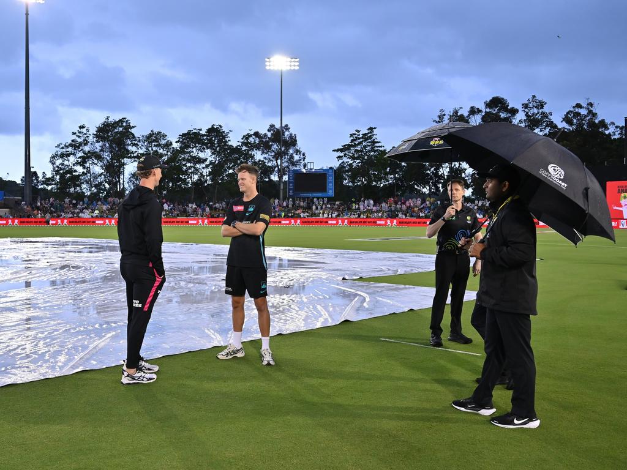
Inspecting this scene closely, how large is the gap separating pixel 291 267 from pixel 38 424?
10074 mm

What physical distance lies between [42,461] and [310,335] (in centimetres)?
382

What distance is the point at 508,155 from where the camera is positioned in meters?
3.68

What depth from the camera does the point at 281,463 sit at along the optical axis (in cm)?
338

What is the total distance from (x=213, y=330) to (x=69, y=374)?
2.04m

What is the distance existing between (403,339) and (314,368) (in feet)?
5.26

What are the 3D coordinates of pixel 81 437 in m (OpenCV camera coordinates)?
(-1.56, 1.36, 3.78)

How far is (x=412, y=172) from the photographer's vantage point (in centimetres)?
7656

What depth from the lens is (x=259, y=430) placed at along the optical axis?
390 centimetres

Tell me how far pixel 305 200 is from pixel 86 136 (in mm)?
31093

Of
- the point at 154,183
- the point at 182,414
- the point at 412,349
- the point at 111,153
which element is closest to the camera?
the point at 182,414

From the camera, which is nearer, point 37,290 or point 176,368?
point 176,368

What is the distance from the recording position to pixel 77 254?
57.1 feet

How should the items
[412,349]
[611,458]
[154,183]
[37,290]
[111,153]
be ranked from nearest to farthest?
[611,458], [154,183], [412,349], [37,290], [111,153]

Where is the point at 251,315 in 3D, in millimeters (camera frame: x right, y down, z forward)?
(-864, 1119, 7801)

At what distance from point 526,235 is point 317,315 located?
4411 mm

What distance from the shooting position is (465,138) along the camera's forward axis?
4078 mm

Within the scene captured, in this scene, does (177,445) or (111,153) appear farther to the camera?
(111,153)

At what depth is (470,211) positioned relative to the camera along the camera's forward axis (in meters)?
6.55

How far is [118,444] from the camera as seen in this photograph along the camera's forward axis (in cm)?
365

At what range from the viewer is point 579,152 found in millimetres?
67312

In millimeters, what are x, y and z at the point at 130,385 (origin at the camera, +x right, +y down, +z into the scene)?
(-1588, 1306, 4879)

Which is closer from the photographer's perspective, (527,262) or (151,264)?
(527,262)
